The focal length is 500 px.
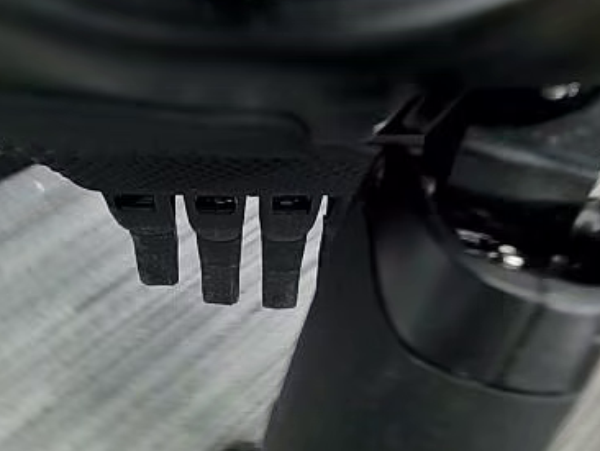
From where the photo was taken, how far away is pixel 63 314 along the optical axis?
600mm

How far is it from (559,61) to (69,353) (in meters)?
0.639

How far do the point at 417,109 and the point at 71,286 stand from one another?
0.639 m

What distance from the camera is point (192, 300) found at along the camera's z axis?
650 mm

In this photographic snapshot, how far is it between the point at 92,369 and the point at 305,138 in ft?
2.013

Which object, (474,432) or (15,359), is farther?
(15,359)

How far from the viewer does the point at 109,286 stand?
0.628 metres

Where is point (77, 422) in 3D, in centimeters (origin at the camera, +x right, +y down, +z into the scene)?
(-26.8, 23.7, 56.3)

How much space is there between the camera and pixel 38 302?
59.8 cm

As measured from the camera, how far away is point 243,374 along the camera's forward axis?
633 millimetres

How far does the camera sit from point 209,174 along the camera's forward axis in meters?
0.088

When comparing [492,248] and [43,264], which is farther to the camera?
[43,264]

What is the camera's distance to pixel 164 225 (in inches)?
5.27

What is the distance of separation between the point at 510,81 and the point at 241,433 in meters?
0.623

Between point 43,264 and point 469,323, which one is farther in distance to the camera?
point 43,264

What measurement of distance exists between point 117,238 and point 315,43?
649mm

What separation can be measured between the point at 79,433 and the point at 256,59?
0.628 meters

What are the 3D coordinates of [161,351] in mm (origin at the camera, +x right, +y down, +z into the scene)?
(-179, 162, 616)

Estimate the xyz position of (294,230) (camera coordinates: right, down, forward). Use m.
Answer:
(-0.002, 0.002, 0.135)

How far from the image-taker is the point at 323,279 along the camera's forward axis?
0.069 m

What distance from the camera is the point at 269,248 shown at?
15.5 cm
